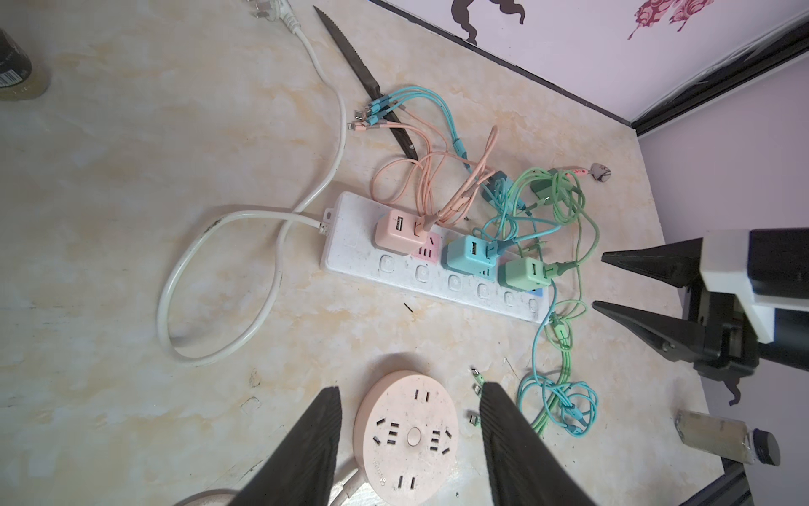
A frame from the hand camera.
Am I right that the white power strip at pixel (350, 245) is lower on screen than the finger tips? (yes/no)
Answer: No.
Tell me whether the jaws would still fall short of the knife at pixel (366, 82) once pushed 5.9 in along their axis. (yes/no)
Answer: Yes
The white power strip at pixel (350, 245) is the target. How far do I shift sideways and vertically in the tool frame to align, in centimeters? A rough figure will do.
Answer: It's 6 cm left and 4 cm down.
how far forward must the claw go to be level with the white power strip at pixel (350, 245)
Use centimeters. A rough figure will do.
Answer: About 18 cm, forward only.
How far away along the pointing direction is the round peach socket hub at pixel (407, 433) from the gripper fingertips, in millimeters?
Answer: 96 mm ahead.
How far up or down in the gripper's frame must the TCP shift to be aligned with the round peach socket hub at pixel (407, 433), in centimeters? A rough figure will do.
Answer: Go 18 cm down.
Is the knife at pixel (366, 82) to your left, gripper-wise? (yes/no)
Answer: Yes
